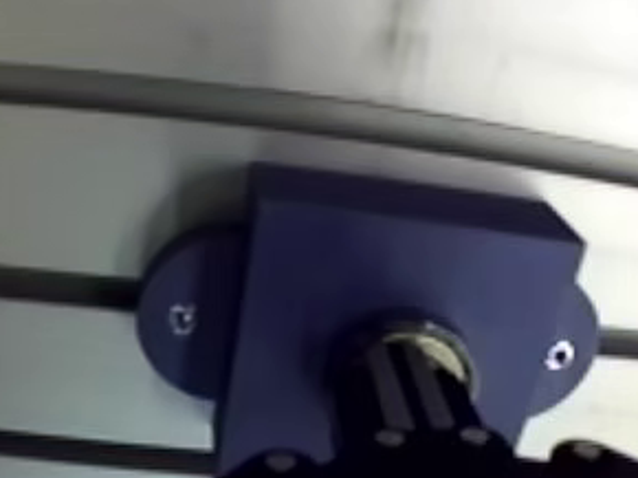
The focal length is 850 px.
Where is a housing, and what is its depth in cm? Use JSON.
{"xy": [306, 298], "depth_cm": 18.1}
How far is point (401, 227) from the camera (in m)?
0.17
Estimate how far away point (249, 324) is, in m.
0.18
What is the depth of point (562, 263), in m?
0.18
